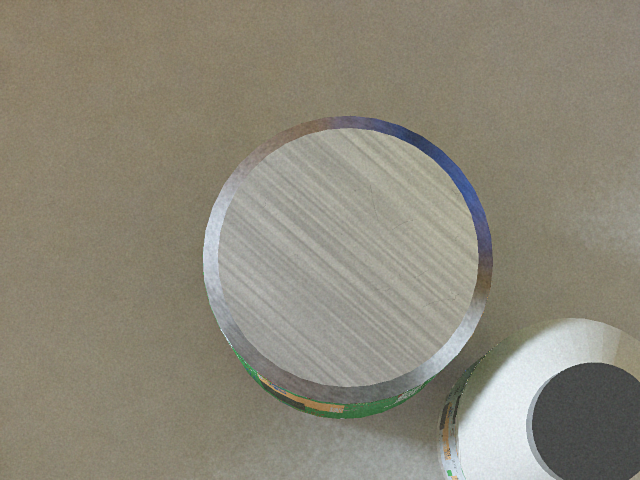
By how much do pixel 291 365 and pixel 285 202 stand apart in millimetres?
41

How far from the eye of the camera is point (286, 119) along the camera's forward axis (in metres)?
0.585

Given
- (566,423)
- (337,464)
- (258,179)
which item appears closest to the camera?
(566,423)

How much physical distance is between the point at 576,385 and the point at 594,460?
0.060 ft

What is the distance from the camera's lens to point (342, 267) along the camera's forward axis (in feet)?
1.536

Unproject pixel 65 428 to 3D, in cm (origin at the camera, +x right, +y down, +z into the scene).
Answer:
(-7.9, 5.8, 57.2)

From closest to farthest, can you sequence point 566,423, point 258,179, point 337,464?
point 566,423 → point 258,179 → point 337,464

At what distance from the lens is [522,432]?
1.503ft

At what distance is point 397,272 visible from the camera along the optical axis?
46.8cm

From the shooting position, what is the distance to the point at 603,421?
17.34 inches

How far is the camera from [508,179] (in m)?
0.583

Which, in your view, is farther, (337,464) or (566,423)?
(337,464)

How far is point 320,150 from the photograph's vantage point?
472 mm

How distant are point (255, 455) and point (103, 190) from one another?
3.76 inches

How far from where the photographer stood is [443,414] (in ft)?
1.806

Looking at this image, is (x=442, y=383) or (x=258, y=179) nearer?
(x=258, y=179)

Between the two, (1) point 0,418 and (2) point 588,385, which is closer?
(2) point 588,385

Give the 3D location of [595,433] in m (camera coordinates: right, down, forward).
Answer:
(0.065, 0.046, 0.440)

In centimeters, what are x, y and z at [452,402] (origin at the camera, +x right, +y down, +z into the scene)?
(3.7, 4.6, 52.1)

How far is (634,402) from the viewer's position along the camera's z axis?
17.37 inches

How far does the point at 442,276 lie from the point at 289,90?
0.137 metres
